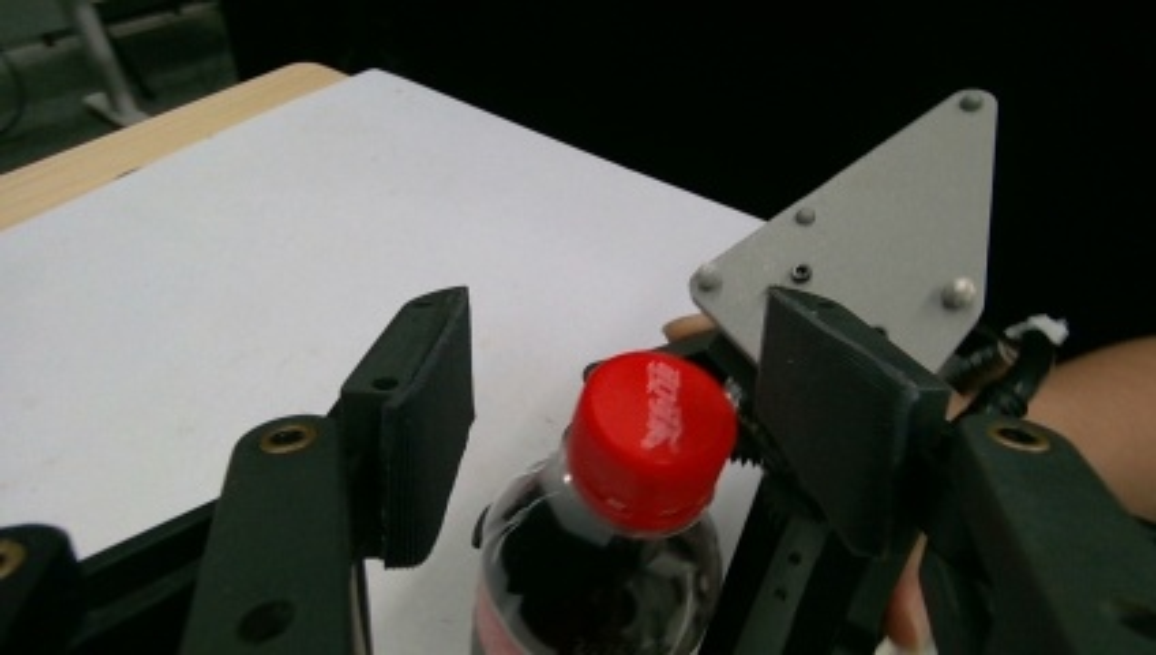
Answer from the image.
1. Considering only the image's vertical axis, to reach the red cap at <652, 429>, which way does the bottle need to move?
up
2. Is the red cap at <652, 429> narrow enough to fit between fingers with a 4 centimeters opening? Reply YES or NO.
YES
